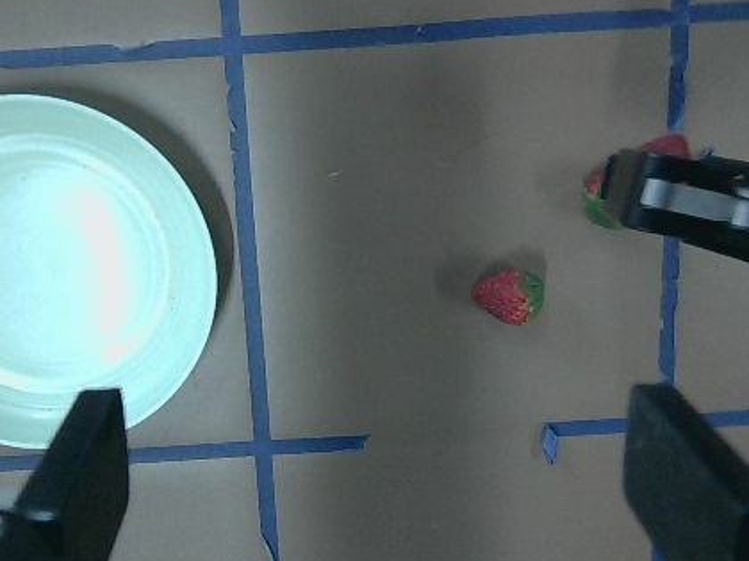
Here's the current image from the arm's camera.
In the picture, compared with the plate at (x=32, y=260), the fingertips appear lower.
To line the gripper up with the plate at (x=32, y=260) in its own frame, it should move 17.6 cm left and 5.4 cm down.
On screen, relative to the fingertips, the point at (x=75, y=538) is lower.
